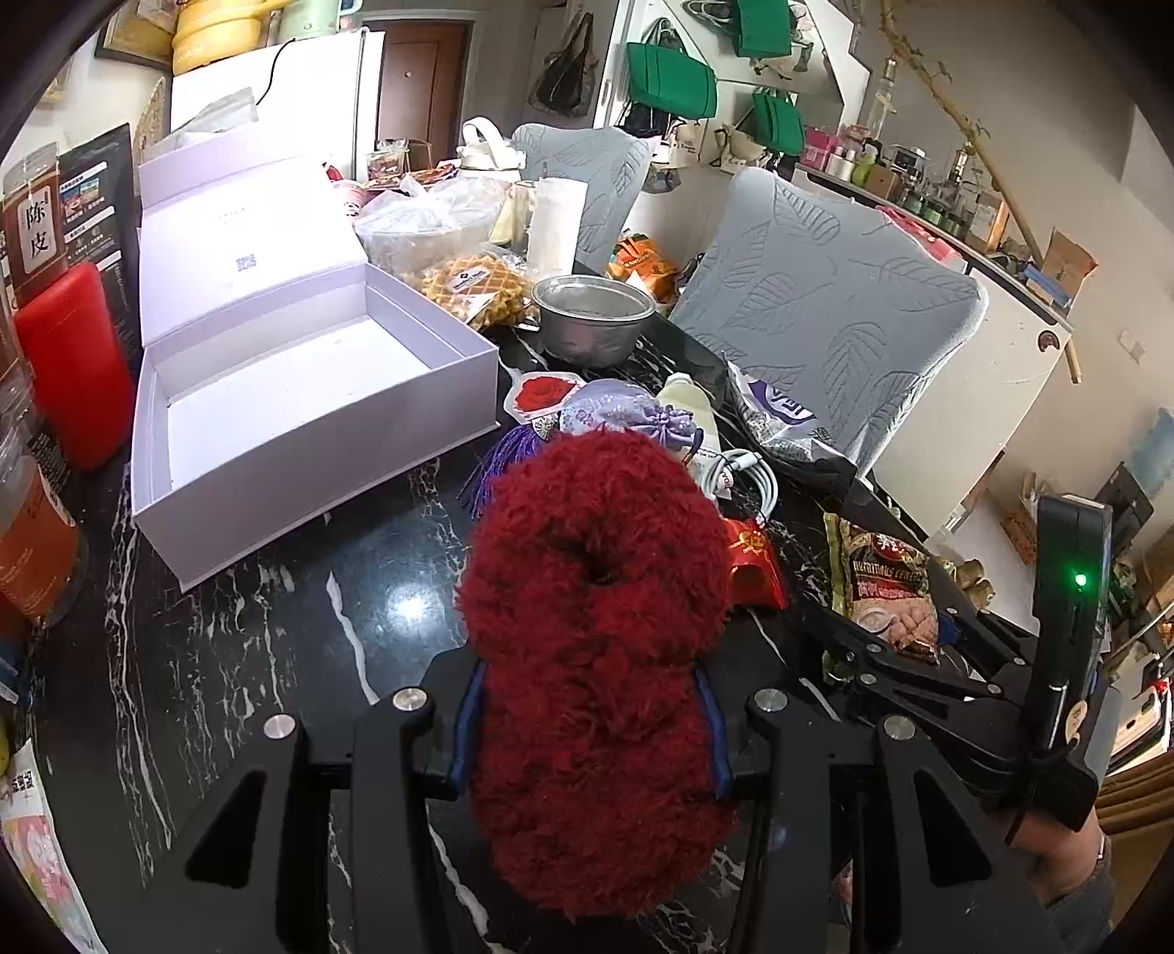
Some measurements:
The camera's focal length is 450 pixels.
Input: Is the metal bowl seen at (593, 319) over 17 cm across?
Output: no
Input: From the camera's viewpoint, does the metal bowl seen at (593, 319) sit closer or farther than the dark red fluffy plush?
Output: farther
Input: Is the metal bowl seen at (593, 319) down or up from the dark red fluffy plush, going by the image?
Output: up
